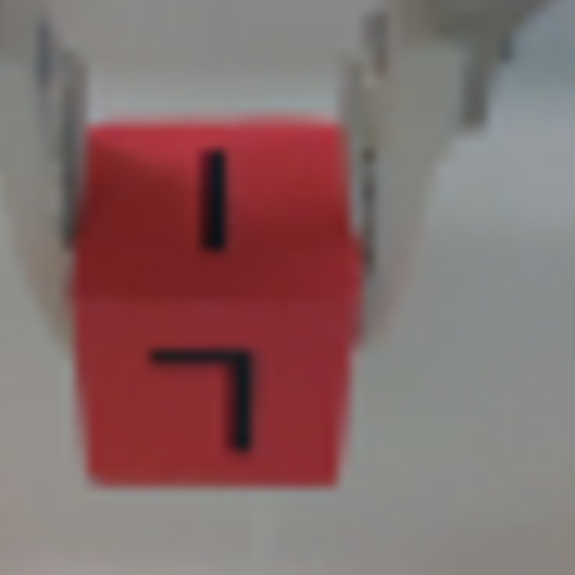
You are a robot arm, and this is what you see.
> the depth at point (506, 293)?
Approx. 25 centimetres.
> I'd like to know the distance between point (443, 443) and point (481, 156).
Approx. 6 centimetres.
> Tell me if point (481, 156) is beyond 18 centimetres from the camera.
Yes.
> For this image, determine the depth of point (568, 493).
Approx. 26 centimetres.
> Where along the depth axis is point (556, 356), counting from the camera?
Approx. 26 centimetres.
